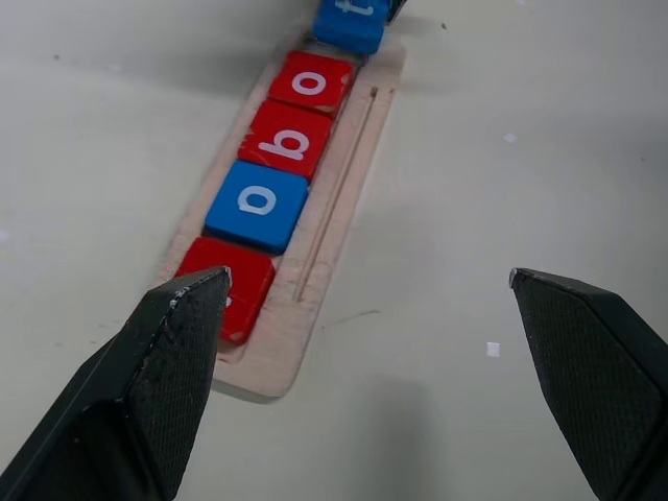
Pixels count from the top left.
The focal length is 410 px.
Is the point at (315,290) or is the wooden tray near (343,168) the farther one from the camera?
the wooden tray near (343,168)
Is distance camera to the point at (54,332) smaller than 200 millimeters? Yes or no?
yes
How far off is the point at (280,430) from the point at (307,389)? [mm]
15 millimeters
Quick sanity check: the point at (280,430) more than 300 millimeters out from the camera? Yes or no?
no
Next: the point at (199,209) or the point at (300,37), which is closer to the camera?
the point at (199,209)
